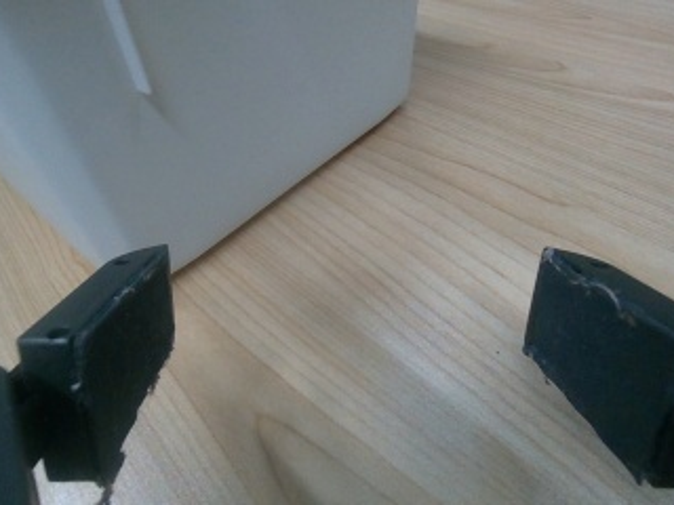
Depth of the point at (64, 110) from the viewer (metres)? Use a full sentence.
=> The distance between the lens and the point at (64, 110) is 0.098 metres.
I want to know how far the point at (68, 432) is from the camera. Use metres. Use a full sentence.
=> The camera sees the point at (68, 432) at a depth of 0.062 metres.
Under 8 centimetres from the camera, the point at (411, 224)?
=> nope
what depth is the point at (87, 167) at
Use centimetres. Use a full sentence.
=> The camera is separated from the point at (87, 167) by 10.8 centimetres.
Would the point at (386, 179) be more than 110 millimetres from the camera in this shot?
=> yep
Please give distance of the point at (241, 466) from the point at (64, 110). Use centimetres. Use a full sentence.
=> The segment joining the point at (241, 466) and the point at (64, 110) has a length of 9.5 centimetres.
